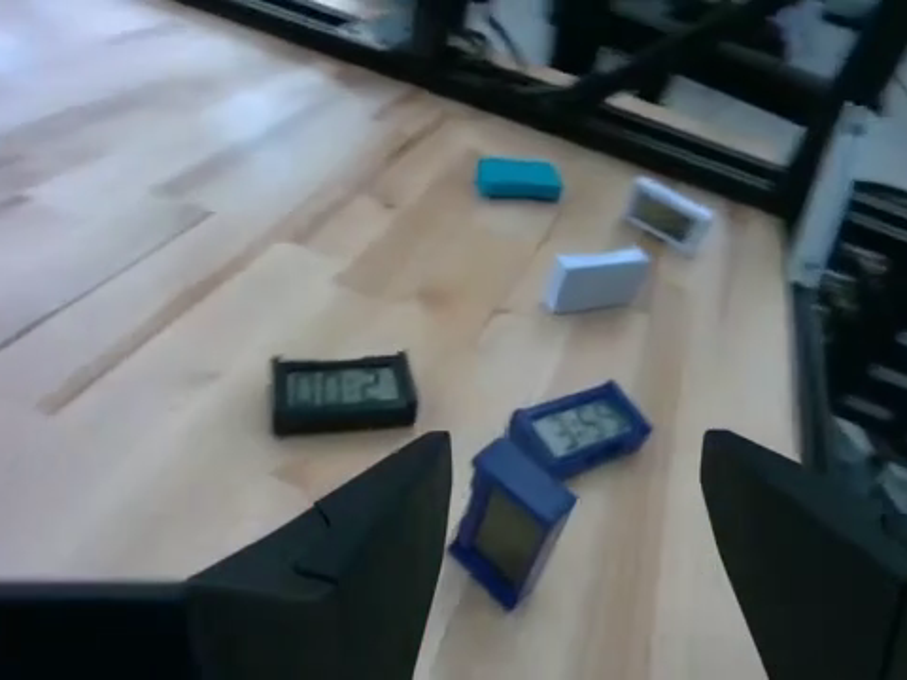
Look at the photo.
[request] Reading the picture downward from its upper edge, which comes last, the clock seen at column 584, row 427 or the blue block seen at column 513, row 178?
[reply] the clock
[request] Suppose the clock and the blue block seen at column 513, row 178 were shifted, keeping their distances from the camera, so it looked straight through both. Which would be in front, the blue block seen at column 513, row 178 or the clock?
[reply] the clock
[request] If the screen darkens row by row starting at the top, which of the clock or the blue block seen at column 513, row 178 goes dark first?
[reply] the blue block
[request] Would it be incorrect to say the blue block seen at column 513, row 178 sits farther from the lens than the clock?
[reply] no
[request] Would the horizontal pixel coordinate of the centre be larger than that of the small white cube seen at column 598, row 280?
[reply] no
